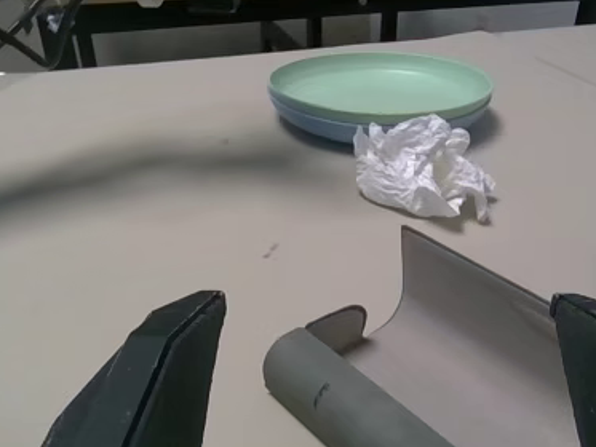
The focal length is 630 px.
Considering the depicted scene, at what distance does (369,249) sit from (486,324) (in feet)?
0.357

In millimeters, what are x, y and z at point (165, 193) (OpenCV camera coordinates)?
(-88, -19, 427)

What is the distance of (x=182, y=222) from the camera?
392 mm

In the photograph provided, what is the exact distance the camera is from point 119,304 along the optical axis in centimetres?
32.0

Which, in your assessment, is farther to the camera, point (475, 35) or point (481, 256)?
point (475, 35)

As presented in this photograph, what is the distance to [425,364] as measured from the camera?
281 millimetres

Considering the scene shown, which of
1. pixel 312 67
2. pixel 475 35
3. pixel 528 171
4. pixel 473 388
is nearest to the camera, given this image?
pixel 473 388

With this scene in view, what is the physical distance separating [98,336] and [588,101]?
0.509m

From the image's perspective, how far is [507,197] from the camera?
427 millimetres

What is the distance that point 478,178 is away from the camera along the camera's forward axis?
400mm

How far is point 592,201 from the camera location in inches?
16.60

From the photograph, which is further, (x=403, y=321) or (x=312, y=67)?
(x=312, y=67)

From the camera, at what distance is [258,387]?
269mm

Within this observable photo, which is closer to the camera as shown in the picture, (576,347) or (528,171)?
(576,347)

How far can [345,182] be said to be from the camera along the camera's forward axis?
445 millimetres

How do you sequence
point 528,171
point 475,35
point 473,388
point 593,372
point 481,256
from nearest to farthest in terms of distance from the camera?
1. point 593,372
2. point 473,388
3. point 481,256
4. point 528,171
5. point 475,35

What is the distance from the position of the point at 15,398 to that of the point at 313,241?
0.181 metres

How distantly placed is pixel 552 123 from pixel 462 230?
22.0 centimetres

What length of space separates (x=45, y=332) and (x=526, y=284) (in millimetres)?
247

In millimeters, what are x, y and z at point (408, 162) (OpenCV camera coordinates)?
(72, -39, 407)

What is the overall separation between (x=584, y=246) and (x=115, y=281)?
27.1 centimetres

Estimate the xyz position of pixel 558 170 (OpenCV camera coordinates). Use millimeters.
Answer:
(195, -40, 466)

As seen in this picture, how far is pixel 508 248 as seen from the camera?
369 mm
